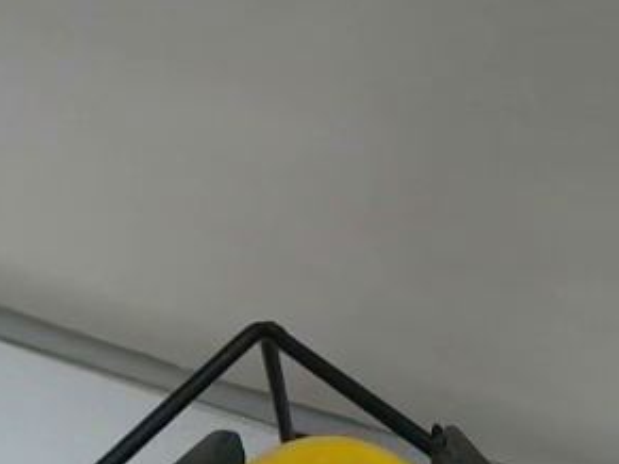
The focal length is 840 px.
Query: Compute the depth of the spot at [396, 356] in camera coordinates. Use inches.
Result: 16.9 in
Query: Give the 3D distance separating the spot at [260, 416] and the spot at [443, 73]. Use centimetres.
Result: 27.0 cm
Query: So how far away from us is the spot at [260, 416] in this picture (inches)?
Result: 19.4 in
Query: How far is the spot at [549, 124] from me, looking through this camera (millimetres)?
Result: 289 mm
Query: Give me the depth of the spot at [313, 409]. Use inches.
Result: 19.5 in
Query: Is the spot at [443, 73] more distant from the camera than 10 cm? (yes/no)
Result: yes
